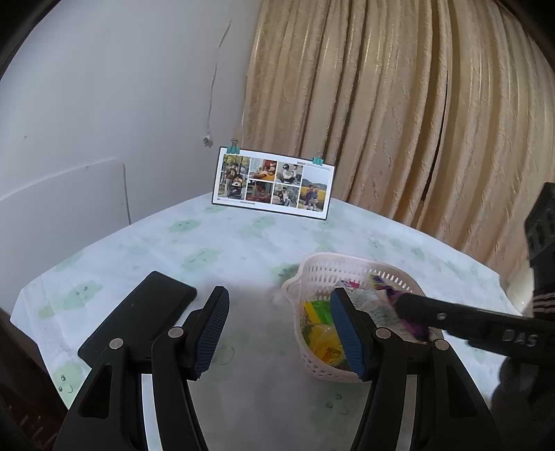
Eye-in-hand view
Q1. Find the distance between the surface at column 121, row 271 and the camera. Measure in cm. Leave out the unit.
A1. 24.9

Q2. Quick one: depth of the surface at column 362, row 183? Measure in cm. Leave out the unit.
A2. 90.6

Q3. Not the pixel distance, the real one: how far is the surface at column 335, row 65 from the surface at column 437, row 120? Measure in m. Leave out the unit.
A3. 0.538

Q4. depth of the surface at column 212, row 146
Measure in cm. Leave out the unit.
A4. 104.3

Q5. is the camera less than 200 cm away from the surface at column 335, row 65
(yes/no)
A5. yes

